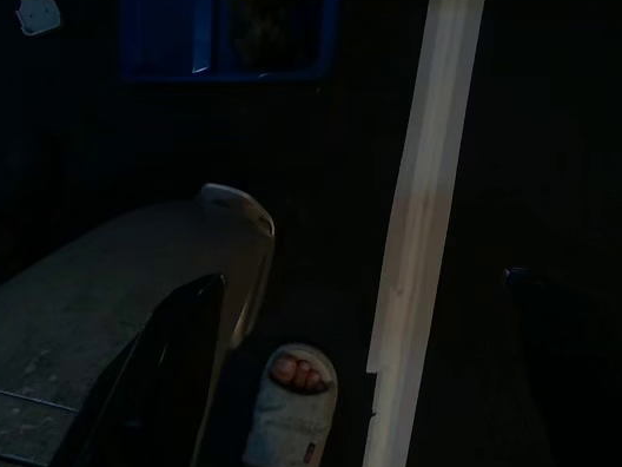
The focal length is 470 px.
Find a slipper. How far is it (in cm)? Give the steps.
Pixel: (291, 415)
Edges: (256, 400), (331, 418)
Size in pixels = sqrt((331 - 256)^2 + (418 - 400)^2) = 77 px
Real size: about 9.7 cm
Depth = focal length * real size / size in pixels = 470 * 9.7 / 77 = 59.2 cm
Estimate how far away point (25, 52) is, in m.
0.545
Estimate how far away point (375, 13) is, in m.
0.553
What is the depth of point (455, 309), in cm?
59.5
